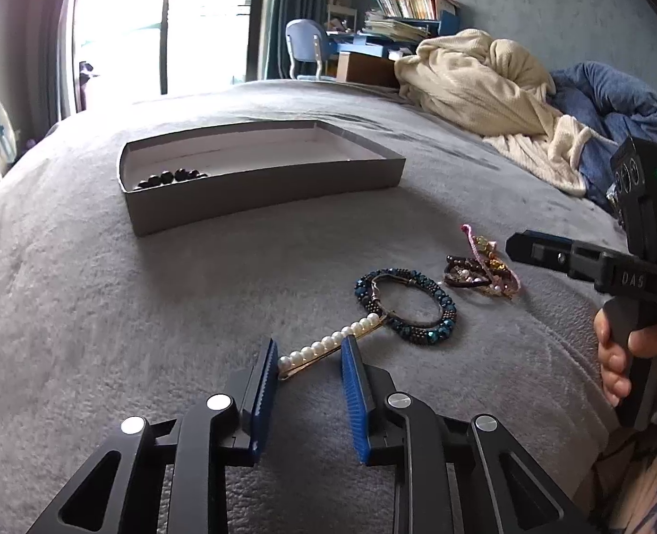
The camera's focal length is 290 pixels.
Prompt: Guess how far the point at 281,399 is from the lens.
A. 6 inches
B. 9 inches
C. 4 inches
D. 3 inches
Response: C. 4 inches

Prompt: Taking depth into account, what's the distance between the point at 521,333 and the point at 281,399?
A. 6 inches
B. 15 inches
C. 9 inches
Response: A. 6 inches

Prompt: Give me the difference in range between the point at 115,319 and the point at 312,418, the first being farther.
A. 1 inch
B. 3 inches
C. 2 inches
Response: A. 1 inch

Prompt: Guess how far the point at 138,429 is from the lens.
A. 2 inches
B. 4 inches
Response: A. 2 inches

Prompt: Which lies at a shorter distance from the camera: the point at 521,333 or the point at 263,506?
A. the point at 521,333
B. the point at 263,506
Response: B. the point at 263,506

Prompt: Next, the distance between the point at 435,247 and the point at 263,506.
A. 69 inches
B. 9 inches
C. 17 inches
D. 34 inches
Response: B. 9 inches

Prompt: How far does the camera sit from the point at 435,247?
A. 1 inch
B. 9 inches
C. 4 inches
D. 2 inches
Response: B. 9 inches

